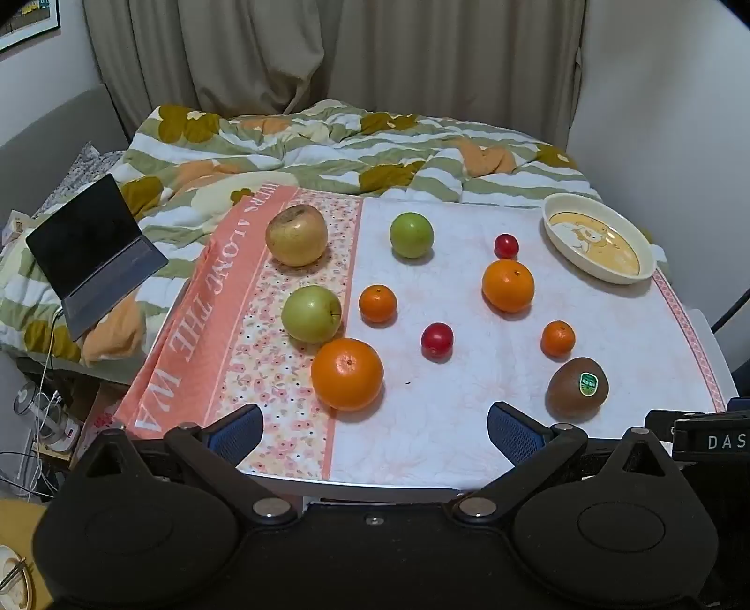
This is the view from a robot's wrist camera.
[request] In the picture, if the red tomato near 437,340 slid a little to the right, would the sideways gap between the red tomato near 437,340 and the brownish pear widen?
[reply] yes
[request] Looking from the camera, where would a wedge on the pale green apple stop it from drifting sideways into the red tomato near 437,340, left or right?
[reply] right
